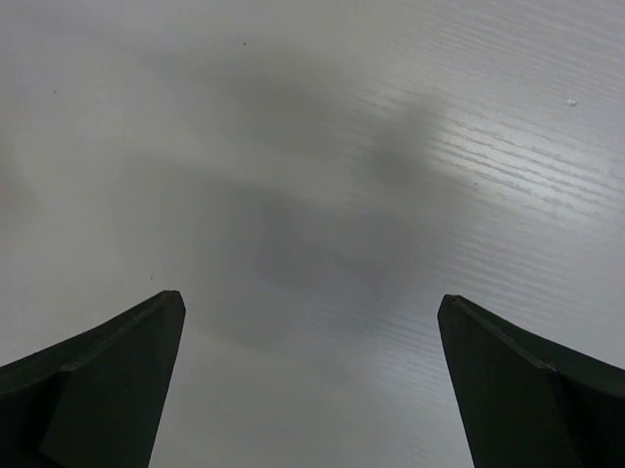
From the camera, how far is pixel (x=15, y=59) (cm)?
24.5
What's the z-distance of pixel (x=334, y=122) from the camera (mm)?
219
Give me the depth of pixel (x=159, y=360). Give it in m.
0.128
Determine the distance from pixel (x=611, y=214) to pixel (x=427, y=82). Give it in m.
0.103
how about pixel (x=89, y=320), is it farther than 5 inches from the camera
yes
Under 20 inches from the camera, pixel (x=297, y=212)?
yes
